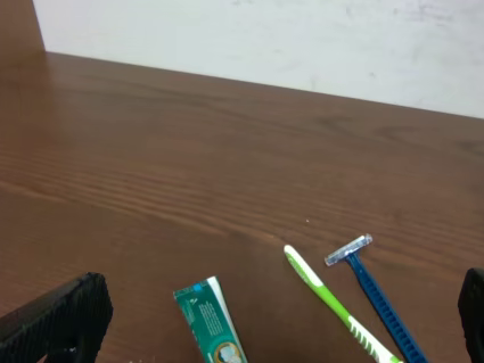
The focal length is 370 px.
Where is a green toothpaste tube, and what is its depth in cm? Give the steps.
Pixel: (201, 300)
Opposite edges: (193, 334), (230, 319)
Size in pixels = sqrt((230 - 193)^2 + (334 - 319)^2) = 40 px
True size: about 2.6 cm
Depth = focal length * true size / size in pixels = 370 * 2.6 / 40 = 24.1 cm
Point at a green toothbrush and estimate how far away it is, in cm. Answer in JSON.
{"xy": [372, 346], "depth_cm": 24.5}
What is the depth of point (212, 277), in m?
0.29
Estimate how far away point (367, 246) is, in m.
0.34
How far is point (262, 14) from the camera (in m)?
0.56
